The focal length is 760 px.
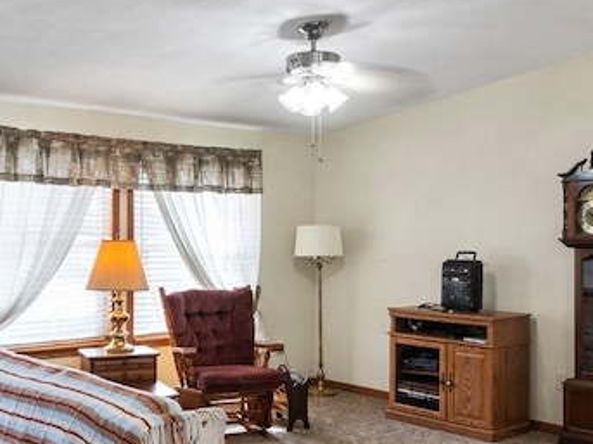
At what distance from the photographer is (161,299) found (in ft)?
17.1

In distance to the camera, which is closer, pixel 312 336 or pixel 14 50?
pixel 14 50

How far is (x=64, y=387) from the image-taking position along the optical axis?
247cm

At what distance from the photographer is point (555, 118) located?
5401 mm

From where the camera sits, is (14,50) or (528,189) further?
(528,189)

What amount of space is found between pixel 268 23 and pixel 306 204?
118 inches

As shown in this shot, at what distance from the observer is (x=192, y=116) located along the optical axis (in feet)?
18.9

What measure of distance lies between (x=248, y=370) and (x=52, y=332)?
1381mm

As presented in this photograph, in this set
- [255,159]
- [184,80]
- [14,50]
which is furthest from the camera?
[255,159]

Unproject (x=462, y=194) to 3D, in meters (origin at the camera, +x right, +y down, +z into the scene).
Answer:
(1.23, -0.20, 5.87)

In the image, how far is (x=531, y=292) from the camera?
18.0 feet

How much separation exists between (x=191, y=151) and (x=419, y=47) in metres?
1.96

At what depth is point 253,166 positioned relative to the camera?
624 cm

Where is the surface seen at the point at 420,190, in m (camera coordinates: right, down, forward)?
(0.96, -0.24, 6.12)

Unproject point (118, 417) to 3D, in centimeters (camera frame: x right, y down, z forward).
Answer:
(-52, 57, 215)

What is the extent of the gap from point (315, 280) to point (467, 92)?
6.82 feet

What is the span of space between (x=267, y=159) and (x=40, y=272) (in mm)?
2278

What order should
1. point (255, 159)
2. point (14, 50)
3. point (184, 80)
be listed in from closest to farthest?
point (14, 50)
point (184, 80)
point (255, 159)

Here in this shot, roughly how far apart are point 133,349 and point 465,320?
2.23 metres

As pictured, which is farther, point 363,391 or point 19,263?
point 363,391

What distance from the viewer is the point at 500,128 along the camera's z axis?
5664mm

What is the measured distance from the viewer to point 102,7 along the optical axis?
3.52m

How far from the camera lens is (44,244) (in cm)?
497
